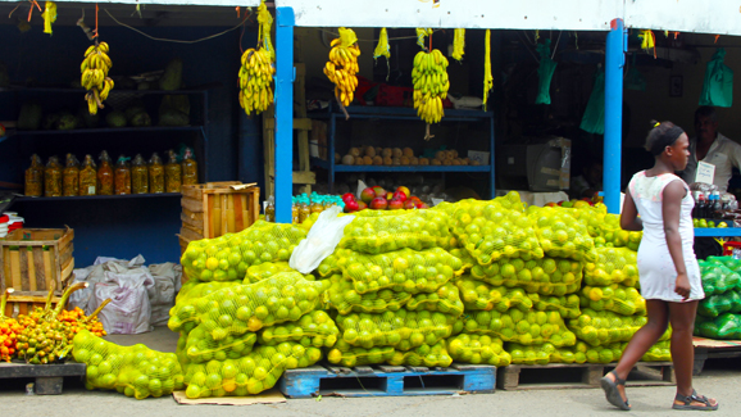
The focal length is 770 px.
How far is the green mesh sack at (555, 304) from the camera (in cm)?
577.3
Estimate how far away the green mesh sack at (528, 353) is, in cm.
573.4
